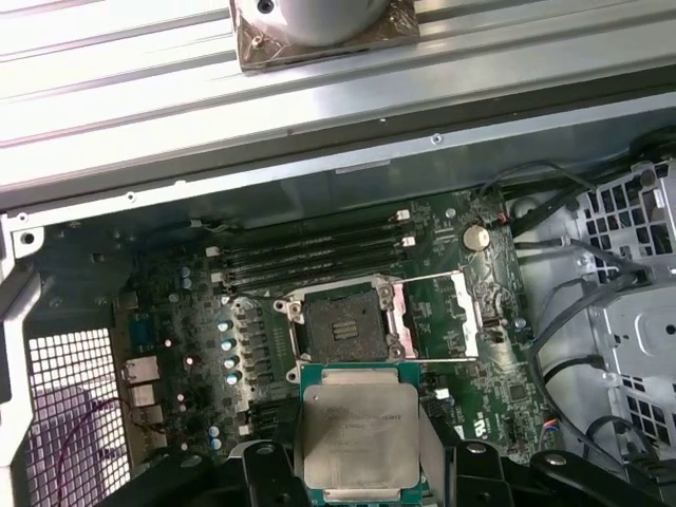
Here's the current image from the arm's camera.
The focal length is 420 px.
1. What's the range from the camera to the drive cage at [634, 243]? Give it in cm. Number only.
28.4
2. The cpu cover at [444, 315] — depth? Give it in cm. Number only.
32.5
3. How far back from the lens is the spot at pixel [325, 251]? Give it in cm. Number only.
33.0
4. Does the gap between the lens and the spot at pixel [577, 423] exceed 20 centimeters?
yes
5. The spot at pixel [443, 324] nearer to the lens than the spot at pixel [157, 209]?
no
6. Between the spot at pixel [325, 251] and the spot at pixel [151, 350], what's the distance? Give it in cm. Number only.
15.3
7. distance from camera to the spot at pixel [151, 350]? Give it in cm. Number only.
31.8
